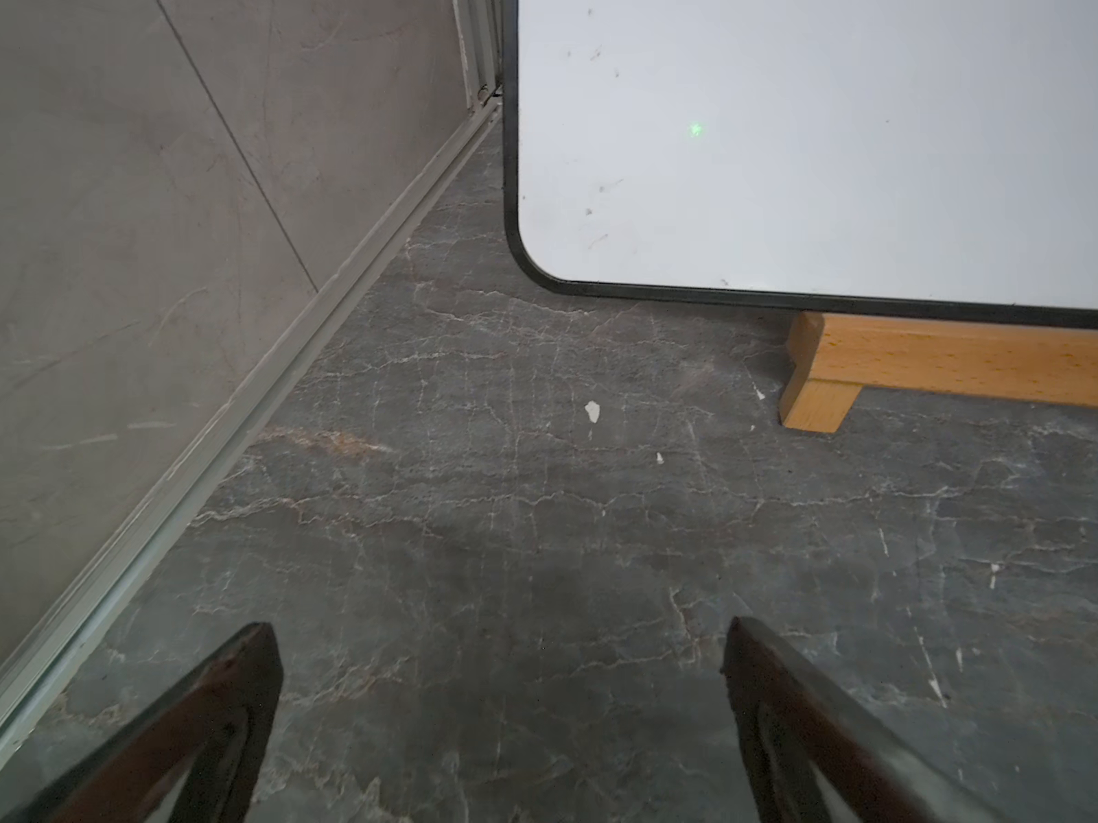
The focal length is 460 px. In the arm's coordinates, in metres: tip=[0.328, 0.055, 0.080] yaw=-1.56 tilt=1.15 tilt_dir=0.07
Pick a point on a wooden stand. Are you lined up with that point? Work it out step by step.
Wooden stand: pixel (1010, 372)
Spot straight below the gripper: (526, 705)
Gap right in the picture: about 0.147 m
Gap up in the picture: about 0.066 m
Picture right, in the arm's axes = (cos(yaw), sin(yaw)) = (cos(-1.56), sin(-1.56)) = (0.011, -1.000)
Picture up, in the arm's axes = (-sin(yaw), cos(yaw)) = (1.000, 0.011)
Move = gap right * picture right + gap up * picture up = 0.147 * (0.011, -1.000) + 0.066 * (1.000, 0.011) = (0.068, -0.146) m
Target = tip + move = (0.328, 0.055) + (0.068, -0.146) = (0.396, -0.091) m
Distance to move = sqrt(0.068^2 + (-0.146)^2) = 0.161 m
Lined up (within 0.02 m)? 0.161 >= 0.02, so no
